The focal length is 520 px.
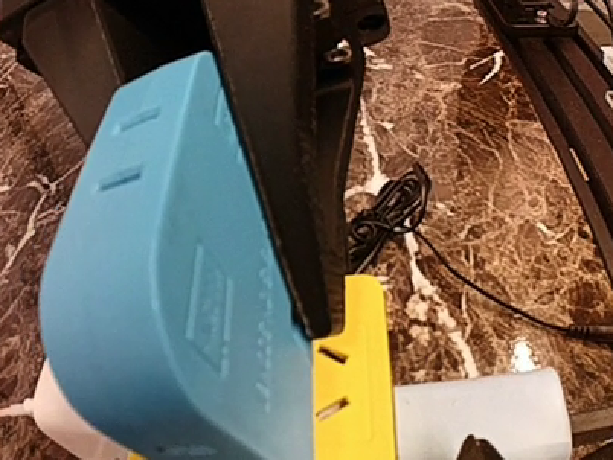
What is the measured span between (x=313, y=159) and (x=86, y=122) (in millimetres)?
42

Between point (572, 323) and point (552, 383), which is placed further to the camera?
point (572, 323)

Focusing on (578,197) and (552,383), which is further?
(578,197)

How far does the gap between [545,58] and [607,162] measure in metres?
0.126

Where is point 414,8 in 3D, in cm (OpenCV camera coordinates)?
(10.3, -20.4, 45.1)

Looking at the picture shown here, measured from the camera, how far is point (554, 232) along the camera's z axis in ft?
0.818

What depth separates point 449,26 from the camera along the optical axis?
1.369 feet

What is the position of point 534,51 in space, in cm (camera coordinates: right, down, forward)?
(18.4, -14.0, 37.5)

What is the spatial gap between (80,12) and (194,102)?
0.040m

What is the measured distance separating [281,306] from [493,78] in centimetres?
32.7

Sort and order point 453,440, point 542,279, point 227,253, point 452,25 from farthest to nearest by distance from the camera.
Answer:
point 452,25
point 542,279
point 453,440
point 227,253

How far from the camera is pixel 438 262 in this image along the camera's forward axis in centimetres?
24.7

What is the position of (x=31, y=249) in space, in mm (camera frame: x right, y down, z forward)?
(-168, 13, 290)

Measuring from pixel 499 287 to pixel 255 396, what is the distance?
194 millimetres

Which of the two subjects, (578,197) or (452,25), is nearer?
(578,197)

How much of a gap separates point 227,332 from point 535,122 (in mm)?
308

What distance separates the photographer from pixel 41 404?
0.134 metres

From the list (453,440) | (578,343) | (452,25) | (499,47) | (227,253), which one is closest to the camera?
(227,253)

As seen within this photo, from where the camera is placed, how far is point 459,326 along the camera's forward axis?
0.726ft

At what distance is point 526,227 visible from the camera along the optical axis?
10.02 inches

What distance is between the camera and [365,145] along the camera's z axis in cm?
31.6

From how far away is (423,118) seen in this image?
1.080 feet

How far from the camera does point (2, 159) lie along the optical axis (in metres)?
0.370
